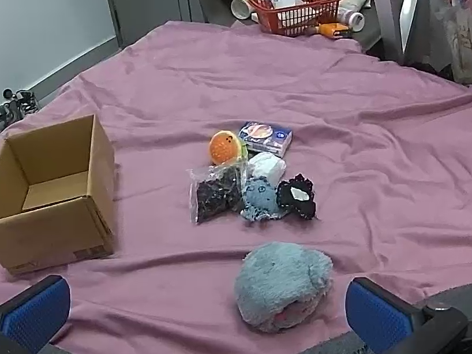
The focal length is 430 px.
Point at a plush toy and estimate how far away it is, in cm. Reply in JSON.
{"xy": [281, 283], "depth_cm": 38.7}
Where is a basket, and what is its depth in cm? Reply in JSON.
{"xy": [320, 10], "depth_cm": 92.1}
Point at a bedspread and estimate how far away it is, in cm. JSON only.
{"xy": [429, 202], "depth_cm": 49.1}
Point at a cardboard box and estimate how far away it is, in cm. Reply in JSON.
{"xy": [38, 163], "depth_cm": 63.0}
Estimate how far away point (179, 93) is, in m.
0.775
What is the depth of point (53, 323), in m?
0.113
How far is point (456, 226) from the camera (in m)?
0.451
